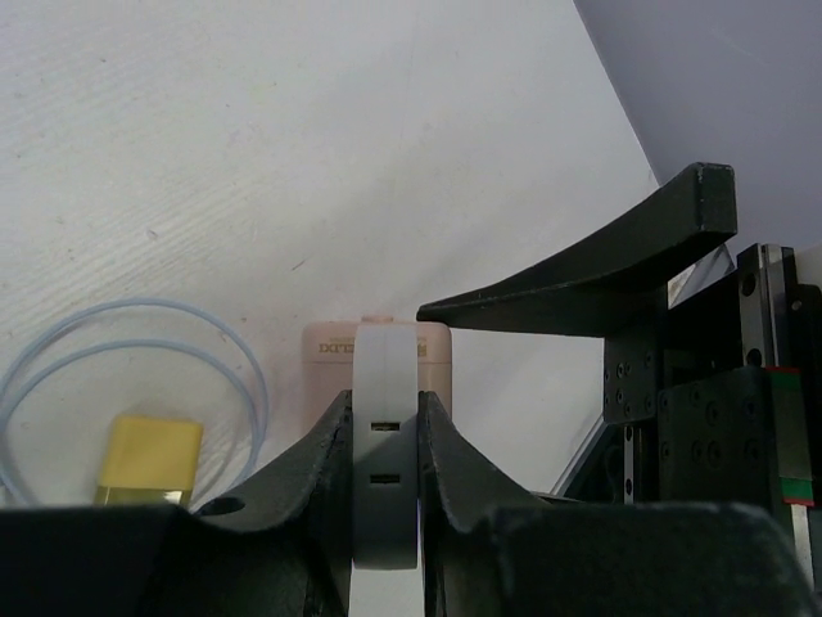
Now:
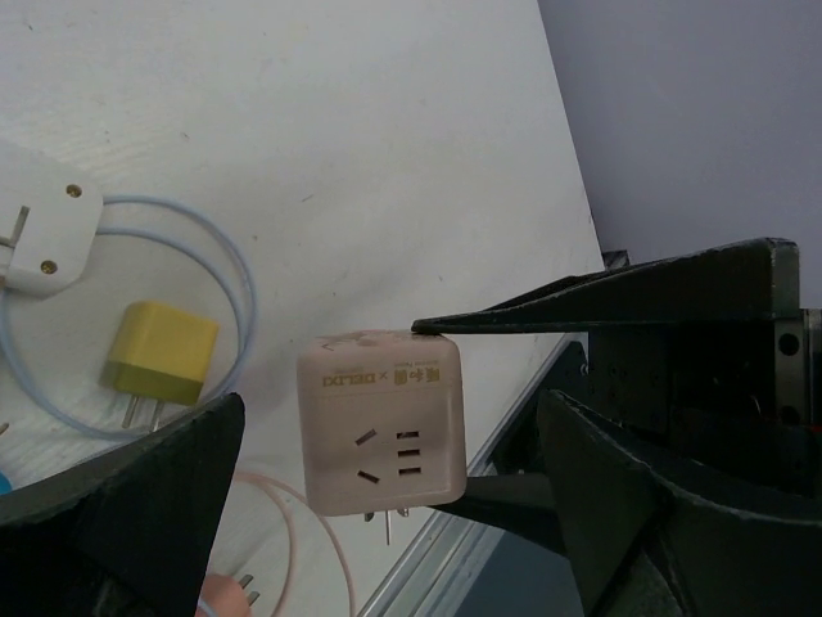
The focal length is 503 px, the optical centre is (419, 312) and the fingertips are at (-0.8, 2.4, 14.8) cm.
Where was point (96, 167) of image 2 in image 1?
[63, 288]
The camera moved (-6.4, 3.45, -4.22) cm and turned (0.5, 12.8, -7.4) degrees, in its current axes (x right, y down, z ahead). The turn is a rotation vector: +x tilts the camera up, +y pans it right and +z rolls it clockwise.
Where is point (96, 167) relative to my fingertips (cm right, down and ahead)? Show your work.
In image 1: (63, 288)
Lens distortion: small
With the camera's turn undone = (63, 288) rotated by (-0.5, -12.8, 7.4) degrees = (-133, 224)
Disparity in x = -133 - 96 = -229 px
Pixels from centre = -133 - 419 = -552 px
Depth = (focal length * move right - pixels from centre * move ahead) / disparity = (503 * (-6.4) - (-552) * (-4.22)) / (-229) = (-3219.2 - 2329.44) / (-229) = -5548.64 / (-229) = 24.2 cm
Right of the camera ~ -15.8 cm
Down from the camera ~ -7.1 cm
Offset = (right, down, depth) - fingertips = (-15.8, -7.1, 24.2) - (-0.8, 2.4, 14.8) = (-15.0, -9.5, 9.4) cm
Is that point where the fingertips would close? no
